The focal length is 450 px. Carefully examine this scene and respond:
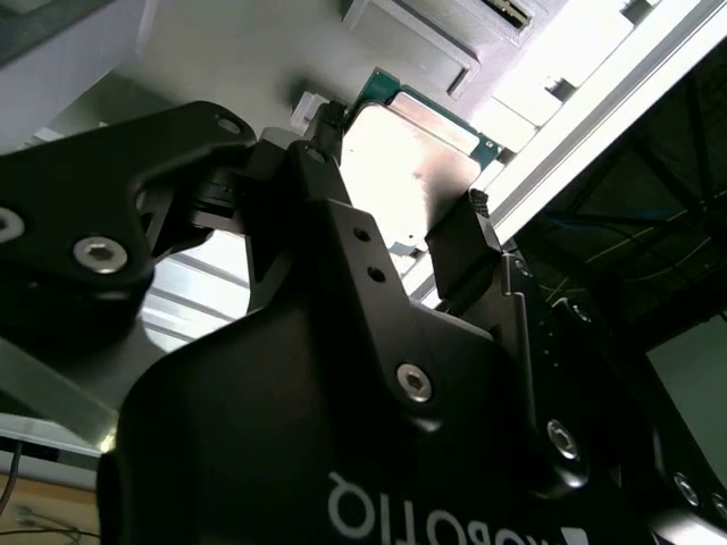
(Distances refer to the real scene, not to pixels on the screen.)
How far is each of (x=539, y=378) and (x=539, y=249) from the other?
132.1cm

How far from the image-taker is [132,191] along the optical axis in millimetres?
77

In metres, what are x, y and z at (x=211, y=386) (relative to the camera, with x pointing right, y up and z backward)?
(-0.020, -0.016, -0.062)

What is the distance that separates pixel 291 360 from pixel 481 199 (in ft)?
0.35

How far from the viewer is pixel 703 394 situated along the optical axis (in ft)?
3.43

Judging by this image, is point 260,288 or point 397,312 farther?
point 260,288

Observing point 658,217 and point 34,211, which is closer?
point 34,211

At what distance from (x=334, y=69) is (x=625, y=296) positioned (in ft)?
5.10

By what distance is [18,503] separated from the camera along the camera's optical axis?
0.88 metres

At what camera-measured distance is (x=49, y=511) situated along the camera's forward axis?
91.0cm

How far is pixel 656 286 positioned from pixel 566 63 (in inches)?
59.53

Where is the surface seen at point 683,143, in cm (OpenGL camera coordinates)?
(78.5, 31.1, -108.4)

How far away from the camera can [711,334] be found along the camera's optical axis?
1.05 m

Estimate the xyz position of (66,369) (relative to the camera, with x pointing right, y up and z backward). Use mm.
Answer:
(-40, -13, -60)

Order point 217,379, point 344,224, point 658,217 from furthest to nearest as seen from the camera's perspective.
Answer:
point 658,217, point 344,224, point 217,379

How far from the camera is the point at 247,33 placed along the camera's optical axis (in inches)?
7.41

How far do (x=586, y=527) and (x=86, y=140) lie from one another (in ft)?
0.36

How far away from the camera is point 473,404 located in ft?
0.27

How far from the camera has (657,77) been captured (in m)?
0.20

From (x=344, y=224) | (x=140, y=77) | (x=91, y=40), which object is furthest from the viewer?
(x=140, y=77)

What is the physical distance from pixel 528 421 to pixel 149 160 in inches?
3.30

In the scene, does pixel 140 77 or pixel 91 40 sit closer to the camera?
pixel 91 40

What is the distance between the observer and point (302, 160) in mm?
110
